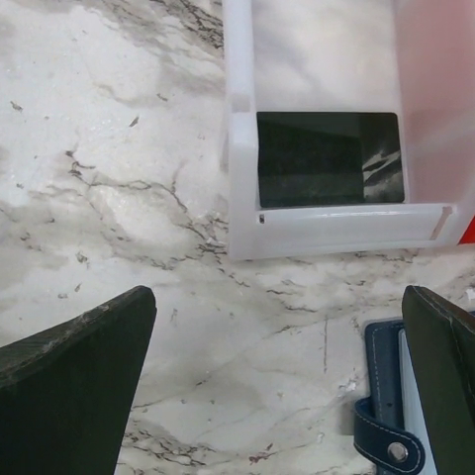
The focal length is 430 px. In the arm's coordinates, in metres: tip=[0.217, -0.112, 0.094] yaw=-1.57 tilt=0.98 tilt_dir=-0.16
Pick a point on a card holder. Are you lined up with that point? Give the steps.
Card holder: at (391, 447)
Spot straight below the gripper: (249, 291)
Error right in the image ~ 0.067 m
Error up in the image ~ -0.076 m
Image right, in the arm's axes = (cos(yaw), sin(yaw)) = (cos(-1.57), sin(-1.57)) = (0.001, -1.000)
Image up, in the arm's axes = (-sin(yaw), cos(yaw)) = (1.000, 0.001)
Move = error right * image right + error up * image up = 0.067 * (0.001, -1.000) + (-0.076) * (1.000, 0.001) = (-0.076, -0.067) m
Target = tip + move = (0.217, -0.112) + (-0.076, -0.067) = (0.141, -0.179) m
Distance to move = sqrt((-0.076)**2 + (-0.067)**2) = 0.101 m
Lined up (within 0.02 m)? 0.101 >= 0.02, so no
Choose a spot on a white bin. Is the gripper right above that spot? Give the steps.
White bin: at (406, 56)
Spot straight below the gripper: (249, 291)
Error right in the image ~ 0.086 m
Error up in the image ~ 0.134 m
Image right, in the arm's axes = (cos(yaw), sin(yaw)) = (cos(-1.57), sin(-1.57)) = (0.001, -1.000)
Image up, in the arm's axes = (-sin(yaw), cos(yaw)) = (1.000, 0.001)
Move = error right * image right + error up * image up = 0.086 * (0.001, -1.000) + 0.134 * (1.000, 0.001) = (0.134, -0.086) m
Target = tip + move = (0.217, -0.112) + (0.134, -0.086) = (0.351, -0.198) m
Distance to move = sqrt(0.134**2 + (-0.086)**2) = 0.159 m
Lined up (within 0.02 m)? 0.159 >= 0.02, so no
